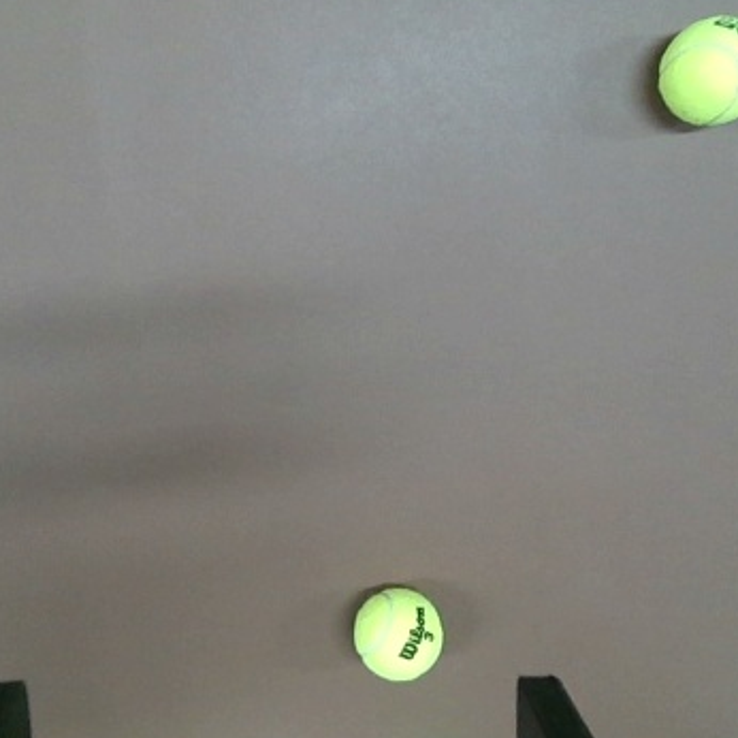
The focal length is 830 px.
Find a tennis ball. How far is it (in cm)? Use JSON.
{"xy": [715, 65], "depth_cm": 50.5}
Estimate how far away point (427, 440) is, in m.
0.624
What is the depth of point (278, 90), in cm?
55.7
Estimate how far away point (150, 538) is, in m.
0.640
